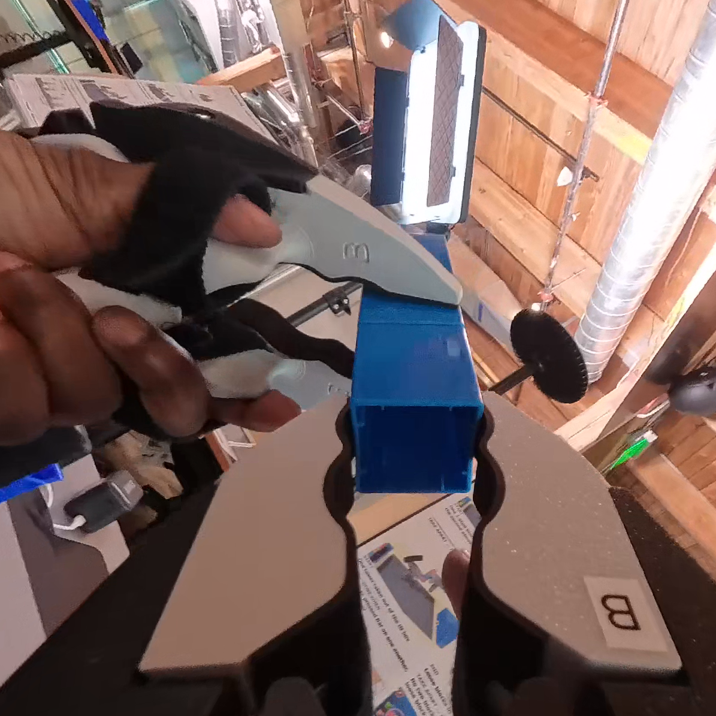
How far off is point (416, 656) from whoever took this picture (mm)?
Approximately 441 mm.

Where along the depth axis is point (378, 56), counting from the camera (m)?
4.832 m, roughly.

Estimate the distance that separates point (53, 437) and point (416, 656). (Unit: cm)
My estimate is 42.7 cm.

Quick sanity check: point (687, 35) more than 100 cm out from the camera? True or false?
True.

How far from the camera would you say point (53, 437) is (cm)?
About 15.2 cm.

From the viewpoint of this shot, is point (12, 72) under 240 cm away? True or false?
False.

